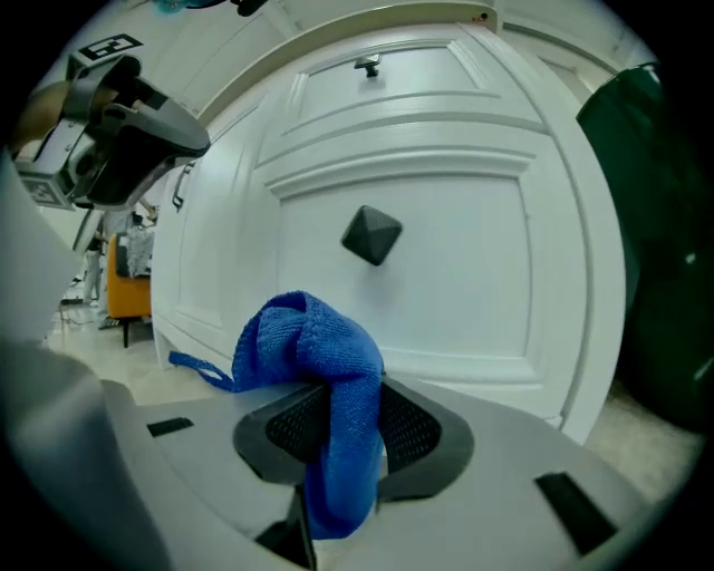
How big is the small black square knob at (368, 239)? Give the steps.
Real size ≈ 3.0 cm
Opposite edges: (358, 256), (384, 213)
Size in pixels = √((384 - 358)² + (256 - 213)²) = 50 px
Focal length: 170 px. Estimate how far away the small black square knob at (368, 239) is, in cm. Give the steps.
Distance = focal length × real size / size in pixels = 170 × 3.0 / 50 = 10.2 cm
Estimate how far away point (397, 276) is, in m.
0.11
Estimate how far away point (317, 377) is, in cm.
8.2
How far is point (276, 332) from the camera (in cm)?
7.7
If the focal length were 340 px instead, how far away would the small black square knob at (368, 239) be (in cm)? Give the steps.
Distance = focal length × real size / size in pixels = 340 × 3.0 / 50 = 20.4 cm
